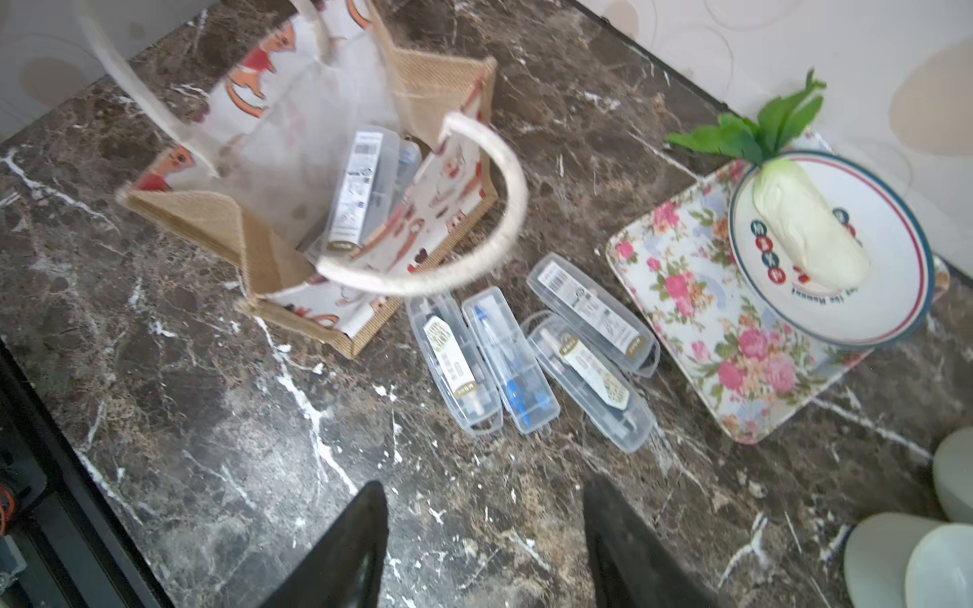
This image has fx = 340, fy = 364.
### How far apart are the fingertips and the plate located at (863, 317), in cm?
Approximately 42.8 cm.

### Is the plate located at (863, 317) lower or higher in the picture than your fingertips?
In the picture, the plate located at (863, 317) appears higher than the fingertips.

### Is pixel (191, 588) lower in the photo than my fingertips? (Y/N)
Y.

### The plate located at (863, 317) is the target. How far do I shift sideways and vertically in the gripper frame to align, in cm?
Shift 35.8 cm to the right and 6.9 cm down.

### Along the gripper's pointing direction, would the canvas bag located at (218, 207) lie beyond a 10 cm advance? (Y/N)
Y

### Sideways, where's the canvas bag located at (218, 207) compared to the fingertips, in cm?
17.0 cm to the left or so.

